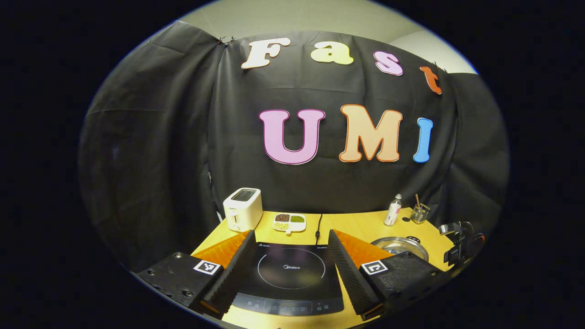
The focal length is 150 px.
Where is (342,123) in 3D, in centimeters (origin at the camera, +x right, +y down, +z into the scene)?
(21.8, -21.6, 58.8)

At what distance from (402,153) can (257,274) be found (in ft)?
2.72

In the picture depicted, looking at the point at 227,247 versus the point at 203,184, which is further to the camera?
the point at 203,184

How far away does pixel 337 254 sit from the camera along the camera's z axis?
0.340 feet

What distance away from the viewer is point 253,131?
2.196 ft

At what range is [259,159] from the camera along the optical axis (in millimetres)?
695

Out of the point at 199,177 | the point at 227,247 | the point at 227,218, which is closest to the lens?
the point at 227,247

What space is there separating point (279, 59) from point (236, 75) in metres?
0.25

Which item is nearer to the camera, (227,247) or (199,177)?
(227,247)

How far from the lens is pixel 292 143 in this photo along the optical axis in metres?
0.65

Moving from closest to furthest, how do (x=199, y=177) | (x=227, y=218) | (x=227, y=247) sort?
(x=227, y=247), (x=227, y=218), (x=199, y=177)

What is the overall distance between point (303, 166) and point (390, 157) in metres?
0.44

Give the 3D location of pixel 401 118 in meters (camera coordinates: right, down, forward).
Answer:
(0.530, -0.269, 0.531)

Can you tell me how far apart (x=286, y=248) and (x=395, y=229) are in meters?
0.49

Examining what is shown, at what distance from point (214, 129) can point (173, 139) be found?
23.7 centimetres

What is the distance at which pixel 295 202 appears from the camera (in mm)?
721

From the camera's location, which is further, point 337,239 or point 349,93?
point 349,93

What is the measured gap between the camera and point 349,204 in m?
0.69

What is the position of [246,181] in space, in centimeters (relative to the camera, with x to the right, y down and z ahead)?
(-24.2, 8.4, 72.9)

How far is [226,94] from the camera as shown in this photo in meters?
0.64

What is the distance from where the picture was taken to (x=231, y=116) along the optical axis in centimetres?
66.3

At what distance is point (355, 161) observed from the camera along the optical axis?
2.047 feet

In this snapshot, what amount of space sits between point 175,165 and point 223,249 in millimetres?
664
